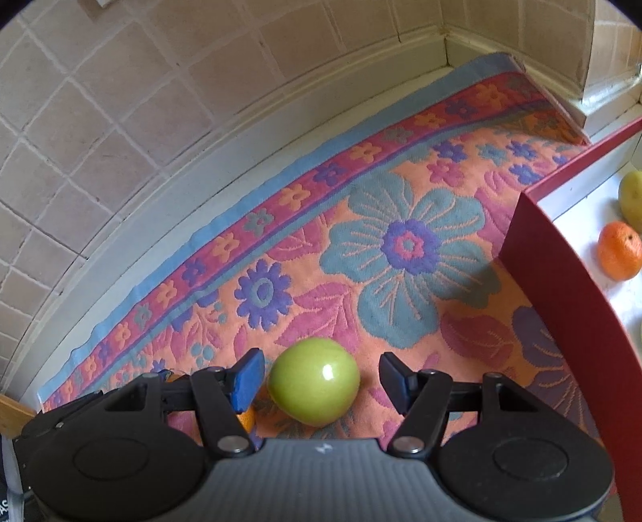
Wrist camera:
Operator: Tell me the distance from the camera to the point at (457, 361). Measure in centimeters. Number only.
Robot: 16.4
Operator: What is the Euclidean distance between the point at (78, 214) and the point at (324, 106) (centimeters)? Number only.
Robot: 29.0
Operator: Nearer to camera: the point at (348, 387), or the point at (384, 99)?
Robot: point at (348, 387)
Operator: how far away is the point at (78, 214) from the camera in this shot
Measure in centimeters. Number only.
Robot: 23.6
Operator: how far away is the point at (348, 387) from the point at (384, 99)
Measure in centimeters. Number only.
Robot: 29.6
